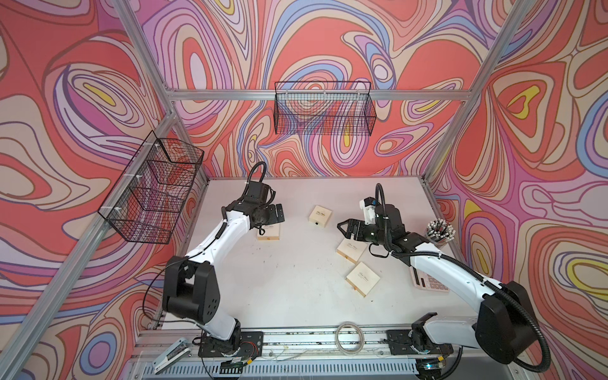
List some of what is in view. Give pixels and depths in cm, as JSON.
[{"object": "coiled clear cable", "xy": [348, 322], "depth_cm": 77.9}, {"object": "small cream jewelry box", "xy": [319, 216], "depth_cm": 102.8}, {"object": "cream jewelry box front", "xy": [362, 278], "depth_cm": 85.3}]
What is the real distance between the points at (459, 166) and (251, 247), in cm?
97.3
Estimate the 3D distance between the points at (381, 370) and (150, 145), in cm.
103.9
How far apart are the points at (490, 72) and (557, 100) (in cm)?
30.2
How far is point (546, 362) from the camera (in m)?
0.367
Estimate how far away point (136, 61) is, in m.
0.774
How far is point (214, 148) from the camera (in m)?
1.112
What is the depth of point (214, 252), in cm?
48.1
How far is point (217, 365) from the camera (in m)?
0.711
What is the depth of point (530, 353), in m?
0.708
